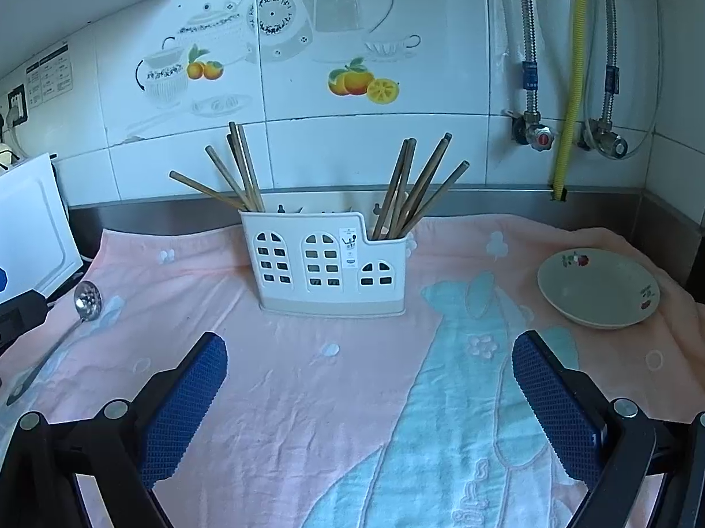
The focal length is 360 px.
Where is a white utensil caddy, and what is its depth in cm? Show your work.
Position in the image: (328, 265)
Edges: (251, 264), (405, 264)
Size in pixels = 405 − 251 = 154 px
True size ≈ 18.7 cm
Depth = focal length × true size / size in pixels = 360 × 18.7 / 154 = 43.7 cm
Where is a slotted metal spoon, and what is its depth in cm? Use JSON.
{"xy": [87, 298], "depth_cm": 41.9}
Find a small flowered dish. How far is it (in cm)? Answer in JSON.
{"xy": [597, 286], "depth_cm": 42.9}
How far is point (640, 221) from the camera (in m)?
0.493
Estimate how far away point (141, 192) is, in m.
0.555
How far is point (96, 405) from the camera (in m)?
0.280
